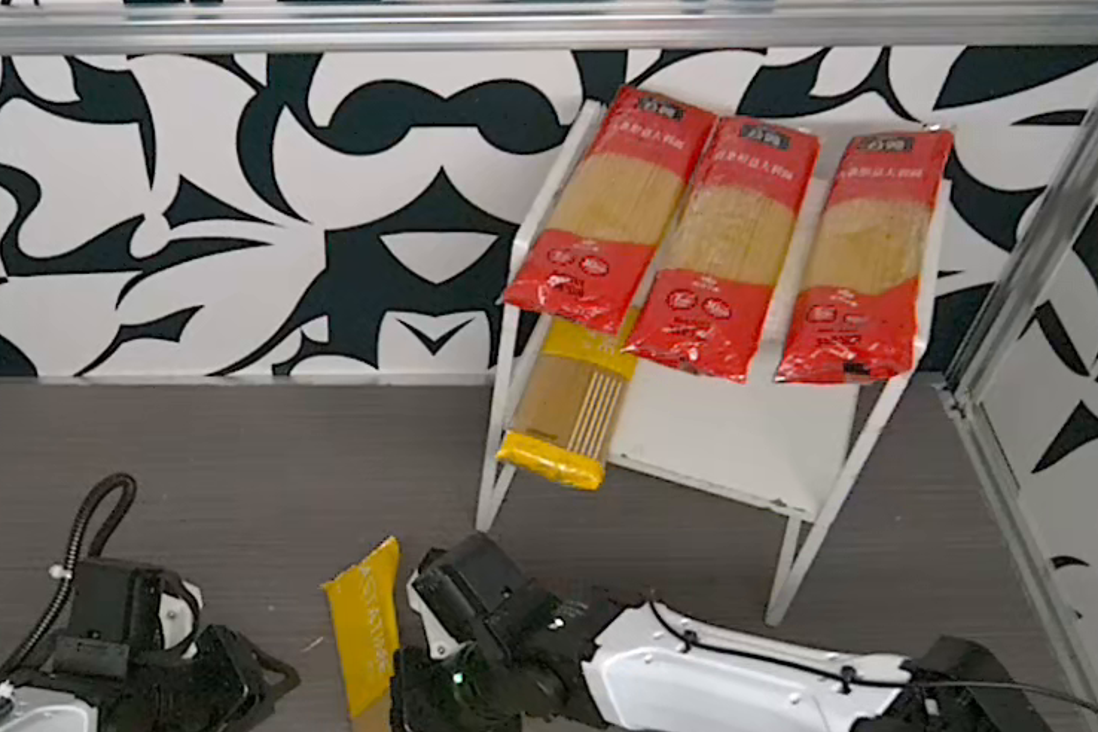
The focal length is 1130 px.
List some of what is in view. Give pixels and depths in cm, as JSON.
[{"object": "white two-tier shelf", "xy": [784, 450], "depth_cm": 96.4}]
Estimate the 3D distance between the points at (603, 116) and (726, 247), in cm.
19.0
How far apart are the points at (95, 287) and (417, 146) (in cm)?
37.9
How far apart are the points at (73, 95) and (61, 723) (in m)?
0.633
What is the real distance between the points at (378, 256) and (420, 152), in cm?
12.4
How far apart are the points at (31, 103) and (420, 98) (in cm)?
35.5
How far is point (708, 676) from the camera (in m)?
0.598
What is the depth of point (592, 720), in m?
0.675
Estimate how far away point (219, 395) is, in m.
1.284
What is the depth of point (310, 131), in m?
1.061
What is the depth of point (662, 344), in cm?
77.9
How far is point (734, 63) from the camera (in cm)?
100.5
